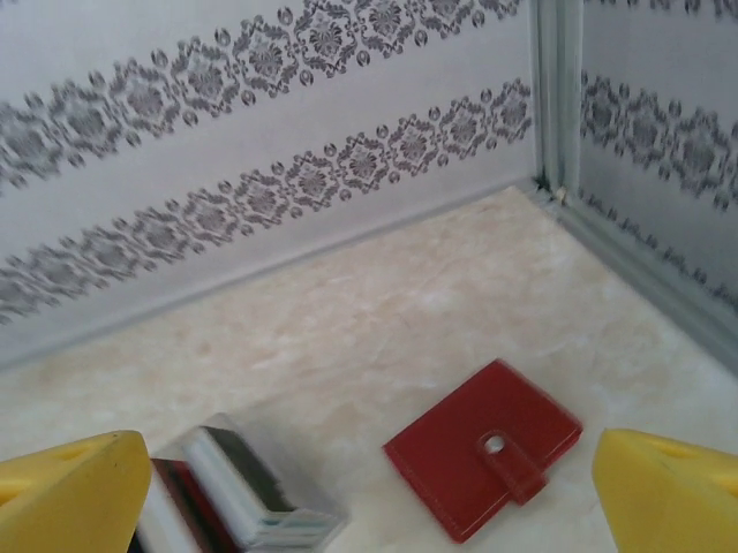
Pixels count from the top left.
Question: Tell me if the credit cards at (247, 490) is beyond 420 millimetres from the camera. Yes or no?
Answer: No

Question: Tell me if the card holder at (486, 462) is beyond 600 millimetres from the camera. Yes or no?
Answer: No

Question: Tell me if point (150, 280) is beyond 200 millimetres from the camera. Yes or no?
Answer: Yes

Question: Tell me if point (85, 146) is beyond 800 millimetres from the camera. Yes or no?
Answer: No

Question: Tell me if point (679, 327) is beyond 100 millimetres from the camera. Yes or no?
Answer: Yes

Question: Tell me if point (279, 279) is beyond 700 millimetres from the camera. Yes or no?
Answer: No

